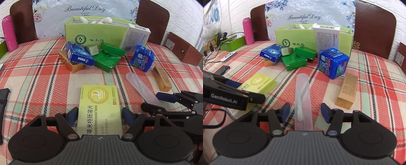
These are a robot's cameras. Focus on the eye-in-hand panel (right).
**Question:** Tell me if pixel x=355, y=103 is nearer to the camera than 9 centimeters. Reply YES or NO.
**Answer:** NO

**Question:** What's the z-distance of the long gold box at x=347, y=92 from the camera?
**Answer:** 15.6 centimeters

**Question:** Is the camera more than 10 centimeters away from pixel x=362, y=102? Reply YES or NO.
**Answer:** YES

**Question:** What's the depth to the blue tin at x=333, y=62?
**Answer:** 19.2 centimeters

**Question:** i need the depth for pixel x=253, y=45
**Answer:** 46.9 centimeters

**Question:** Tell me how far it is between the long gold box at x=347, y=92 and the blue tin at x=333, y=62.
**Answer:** 7.3 centimeters

